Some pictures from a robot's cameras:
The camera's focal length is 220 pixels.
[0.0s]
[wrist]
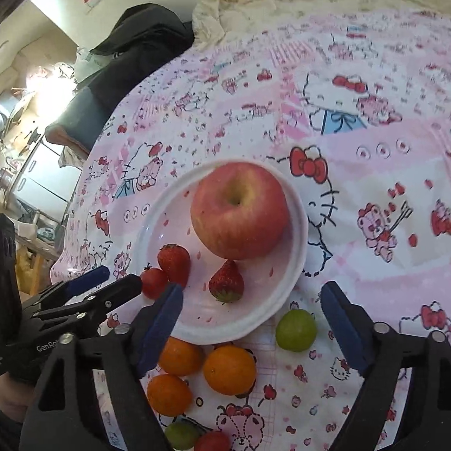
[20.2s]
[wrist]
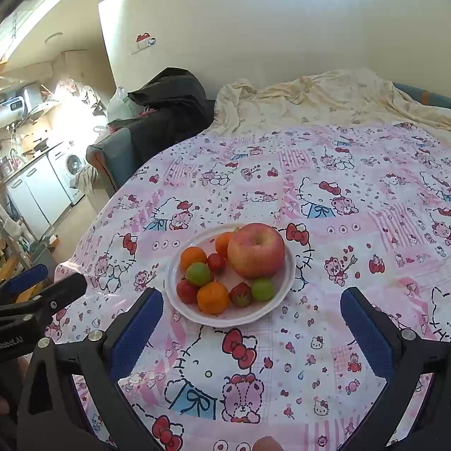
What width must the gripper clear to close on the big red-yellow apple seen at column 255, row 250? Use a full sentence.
The span of the big red-yellow apple seen at column 255, row 250 from edge to edge is 8.0 cm.
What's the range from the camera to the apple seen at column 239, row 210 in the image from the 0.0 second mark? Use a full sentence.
The depth of the apple seen at column 239, row 210 in the image from the 0.0 second mark is 15.7 cm.
